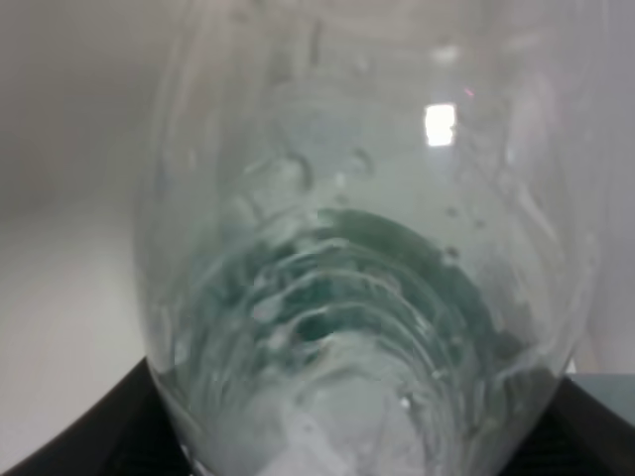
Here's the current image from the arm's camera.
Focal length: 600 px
In this image, the depth of the point at (66, 386) is roughly 8.1 inches.
The z-distance from the camera to the point at (30, 72) is 8.3 inches.
The point at (96, 47) appears at a camera distance of 8.9 inches.
